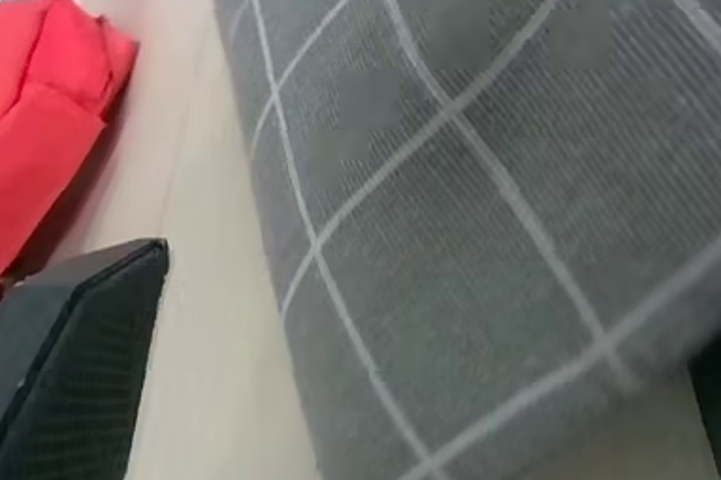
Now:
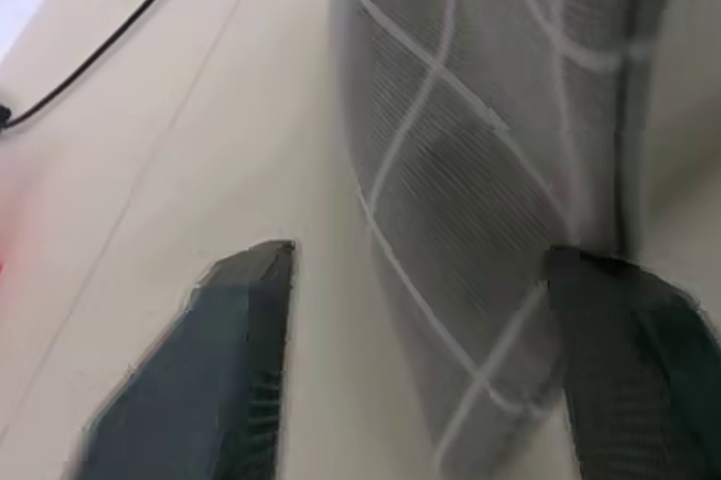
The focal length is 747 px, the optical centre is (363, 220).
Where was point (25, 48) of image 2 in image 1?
out of view
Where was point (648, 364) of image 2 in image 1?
on the gripper
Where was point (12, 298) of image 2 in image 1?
[157, 55]
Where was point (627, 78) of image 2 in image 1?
on the gripper
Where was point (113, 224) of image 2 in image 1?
out of view
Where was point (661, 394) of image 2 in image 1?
on the gripper
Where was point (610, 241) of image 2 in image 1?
on the gripper
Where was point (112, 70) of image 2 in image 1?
out of view
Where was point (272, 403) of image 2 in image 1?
on the gripper
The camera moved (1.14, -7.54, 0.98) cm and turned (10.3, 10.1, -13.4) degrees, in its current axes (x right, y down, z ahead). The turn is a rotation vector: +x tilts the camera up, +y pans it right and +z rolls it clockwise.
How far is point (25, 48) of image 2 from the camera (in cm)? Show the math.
Same point in image 1: out of view, so can't triangulate
Depth ≈ 54.3 cm
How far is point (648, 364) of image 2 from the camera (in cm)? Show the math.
Same point in image 1: it moves with the camera, so can't triangulate
Depth ≈ 7.0 cm
